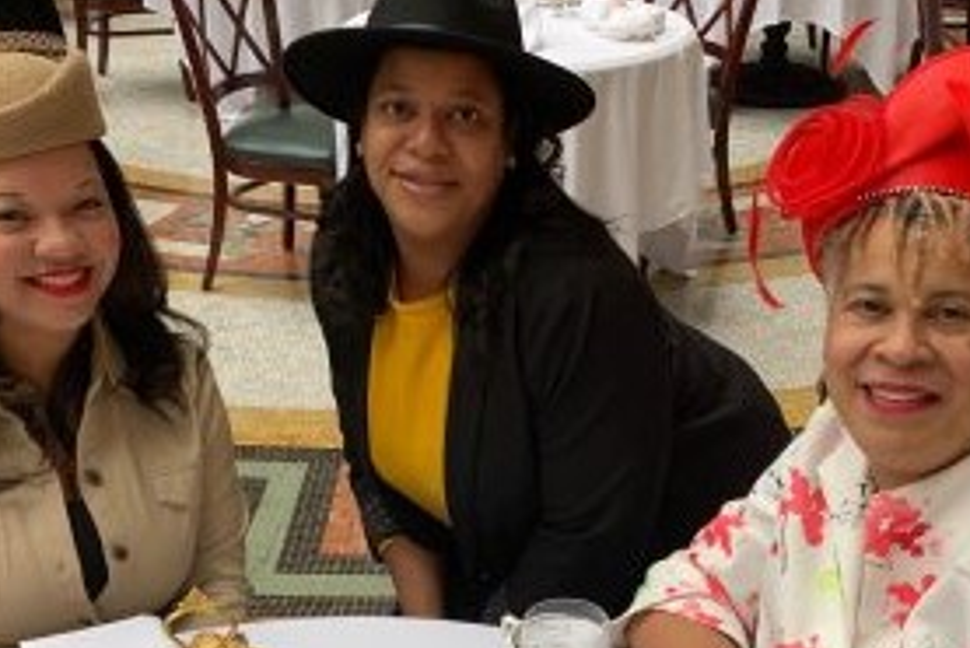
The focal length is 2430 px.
| measured distance the black wide-brim hat seen at (439,22) to the red hat with bow seen at (940,152) | 0.76 meters |
| the surface at (138,583) distance to camera | 2.58 meters |
| the woman wearing black hat seen at (499,324) distance to camera | 2.72 meters |
